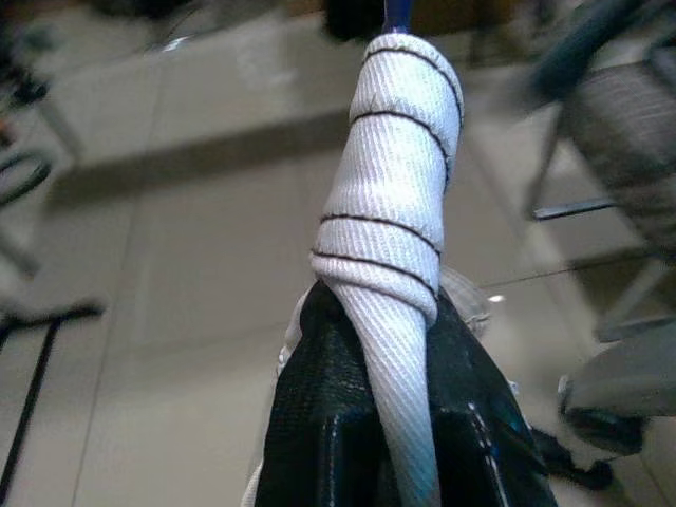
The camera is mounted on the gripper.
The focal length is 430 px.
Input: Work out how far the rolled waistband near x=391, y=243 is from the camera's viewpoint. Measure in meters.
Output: Approximately 0.064 meters
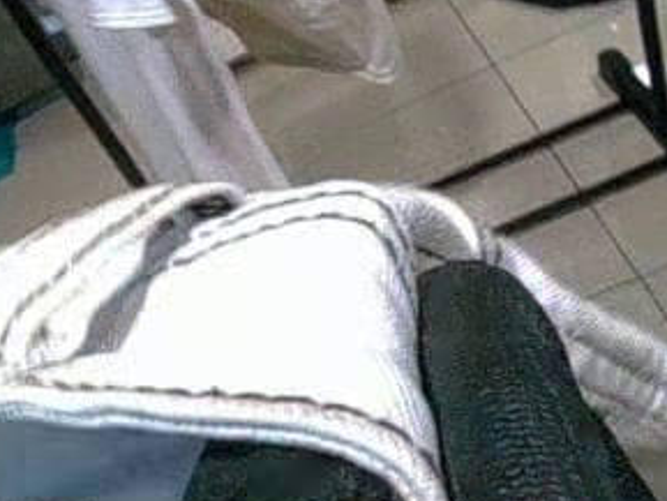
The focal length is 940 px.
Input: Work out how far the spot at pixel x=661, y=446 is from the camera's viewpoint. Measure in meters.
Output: Approximately 0.111 meters
